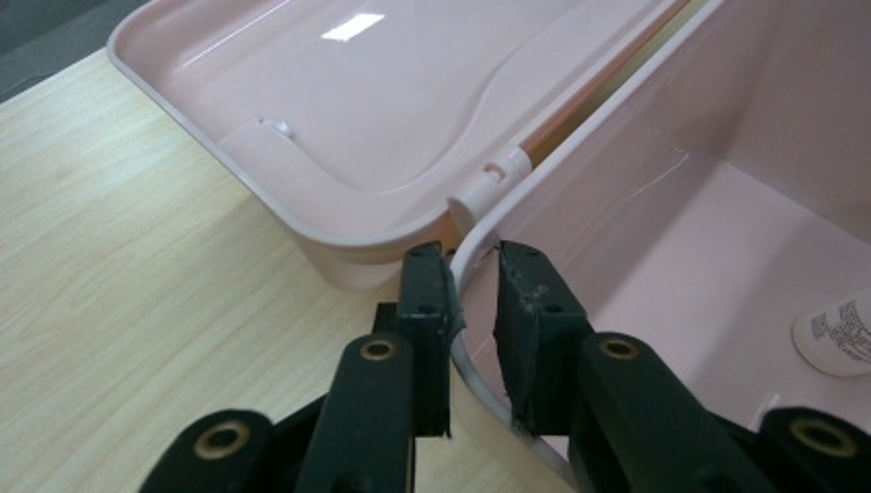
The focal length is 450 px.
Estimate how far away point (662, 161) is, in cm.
24.6
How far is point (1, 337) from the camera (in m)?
0.22
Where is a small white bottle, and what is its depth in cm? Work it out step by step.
Pixel: (830, 331)
Opposite edges: (831, 305), (831, 372)
Span in pixels = 372 - 305 = 67 px
Physical span ≈ 3.1 cm
Depth = focal length × physical span / span in pixels = 450 × 3.1 / 67 = 20.8 cm
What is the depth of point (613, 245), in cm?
23.2
